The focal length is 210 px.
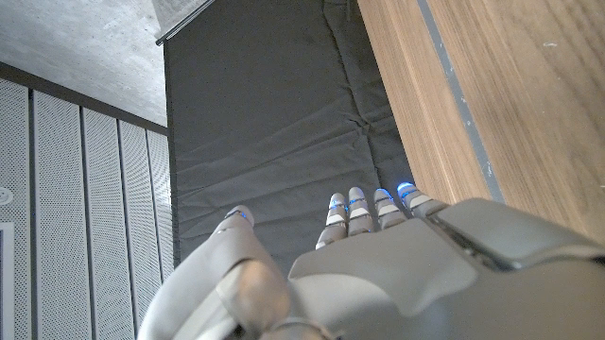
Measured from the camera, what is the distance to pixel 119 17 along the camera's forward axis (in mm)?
1004

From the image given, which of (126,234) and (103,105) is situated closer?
(126,234)

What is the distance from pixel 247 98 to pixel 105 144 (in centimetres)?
136.2

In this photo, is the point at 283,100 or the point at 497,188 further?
the point at 283,100

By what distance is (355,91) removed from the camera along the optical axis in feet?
2.04

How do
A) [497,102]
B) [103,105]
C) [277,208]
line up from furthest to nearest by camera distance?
[103,105], [277,208], [497,102]

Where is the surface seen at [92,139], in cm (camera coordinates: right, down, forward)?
(-142.1, -25.5, 140.9)

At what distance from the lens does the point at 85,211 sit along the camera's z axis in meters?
1.23

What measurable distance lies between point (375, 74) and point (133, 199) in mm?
1747

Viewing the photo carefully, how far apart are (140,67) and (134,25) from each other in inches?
12.75

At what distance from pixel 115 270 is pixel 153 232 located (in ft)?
1.05

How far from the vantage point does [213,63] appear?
2.983 ft

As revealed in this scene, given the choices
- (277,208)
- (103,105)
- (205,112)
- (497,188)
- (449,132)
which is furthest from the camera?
(103,105)

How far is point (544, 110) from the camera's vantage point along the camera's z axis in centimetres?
13.9

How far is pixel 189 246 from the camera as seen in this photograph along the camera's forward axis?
784 mm

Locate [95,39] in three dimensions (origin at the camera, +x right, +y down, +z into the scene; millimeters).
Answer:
(-1081, -674, 1087)

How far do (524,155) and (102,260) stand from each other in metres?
1.76

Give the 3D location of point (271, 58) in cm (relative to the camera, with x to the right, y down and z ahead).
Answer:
(-11.7, -41.6, 77.3)

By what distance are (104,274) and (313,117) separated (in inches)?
57.60

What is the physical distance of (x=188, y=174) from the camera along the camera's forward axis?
842 millimetres

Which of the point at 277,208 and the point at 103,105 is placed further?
the point at 103,105

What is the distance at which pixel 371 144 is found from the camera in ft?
1.95

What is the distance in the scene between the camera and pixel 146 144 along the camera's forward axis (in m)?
1.80
